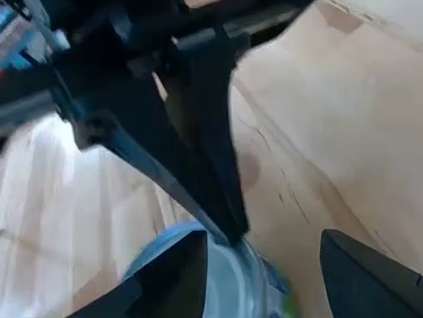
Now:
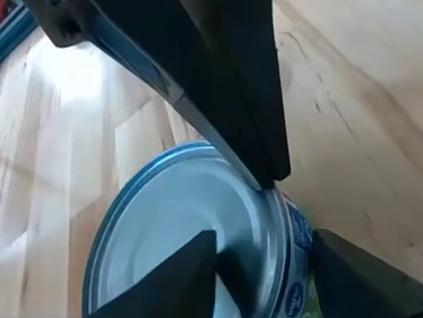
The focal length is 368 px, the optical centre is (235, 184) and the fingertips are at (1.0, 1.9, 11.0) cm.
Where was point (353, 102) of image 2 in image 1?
[307, 192]
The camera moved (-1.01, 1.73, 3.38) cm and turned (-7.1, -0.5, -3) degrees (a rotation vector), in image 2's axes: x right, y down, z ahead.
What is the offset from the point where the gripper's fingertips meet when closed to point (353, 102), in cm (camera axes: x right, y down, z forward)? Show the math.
Same point in image 1: (307, 192)
Lens distortion: small
Without the rotation = (307, 192) rotated by (7.1, 0.5, 3) degrees = (311, 150)
Disparity in y = 150 - 102 = 48 px
Pixels from centre = 150 - 184 = -34 px
Depth = (focal length * move down - pixels from centre * move ahead) / disparity = (368 * 1.73 - (-34) * 3.38) / 48 = (636.64 - (-114.92)) / 48 = 751.56 / 48 = 15.7 cm
Right of the camera = (x - centre x) * depth / focal length = (353 - 235) * 15.7 / 368 = 5.0 cm
Down from the camera = (y - centre y) * depth / focal length = (102 - 184) * 15.7 / 368 = -3.5 cm
From the fingertips = (right, down, depth) - fingertips = (5.0, -3.5, 15.7) - (1.0, 1.9, 11.0) = (4.0, -5.4, 4.7) cm
Is that point where the fingertips would close? no
